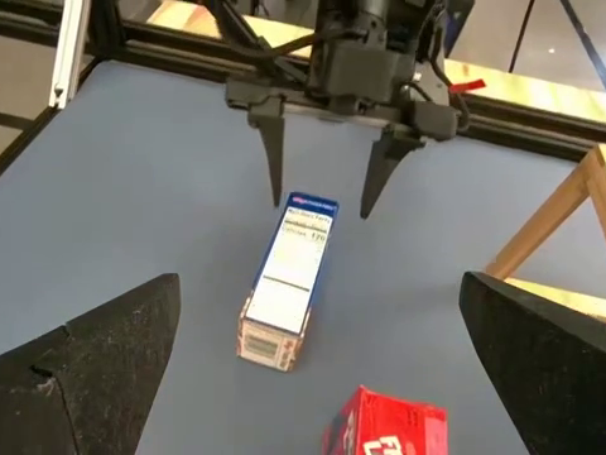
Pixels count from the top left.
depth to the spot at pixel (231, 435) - 0.285 metres
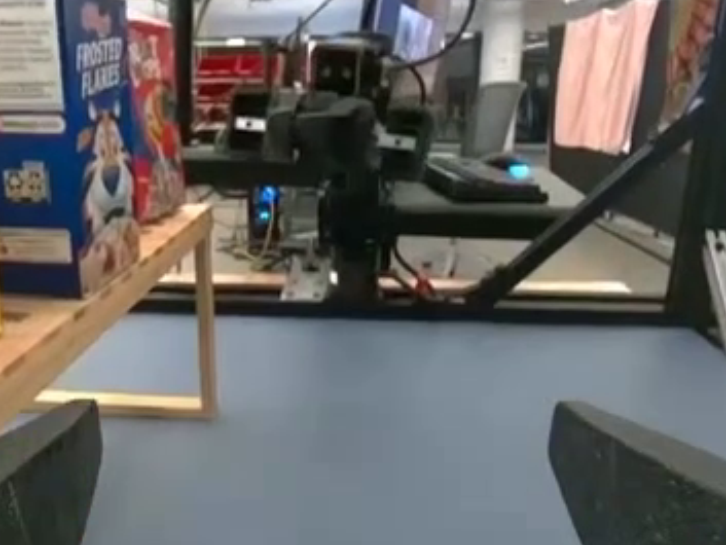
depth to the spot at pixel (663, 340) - 0.738 metres
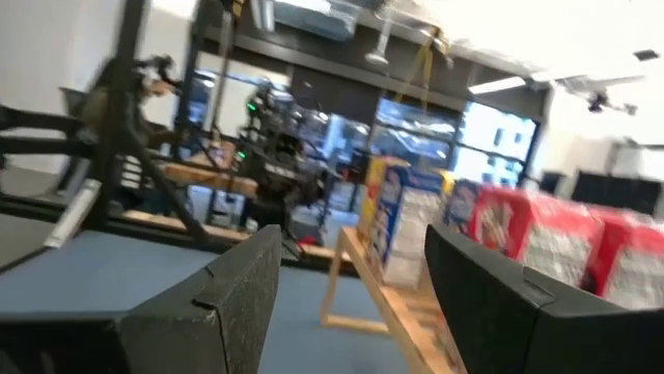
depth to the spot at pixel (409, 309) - 0.322 metres
